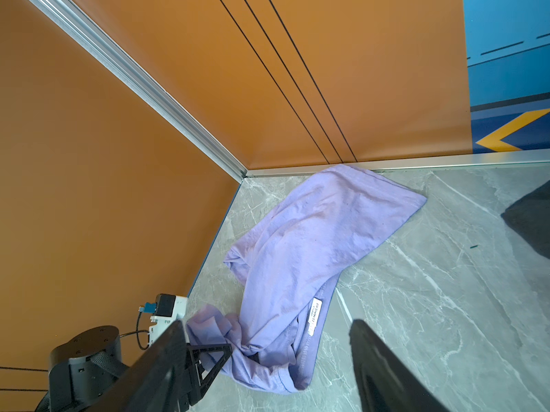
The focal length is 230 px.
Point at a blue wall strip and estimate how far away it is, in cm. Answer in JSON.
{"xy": [480, 117], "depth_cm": 34.3}
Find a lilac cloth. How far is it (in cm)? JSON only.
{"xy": [305, 245], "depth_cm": 44.9}
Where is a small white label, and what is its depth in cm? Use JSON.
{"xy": [315, 316], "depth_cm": 39.9}
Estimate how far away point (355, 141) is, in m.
0.490
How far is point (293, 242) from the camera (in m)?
0.467
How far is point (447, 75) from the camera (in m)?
0.313
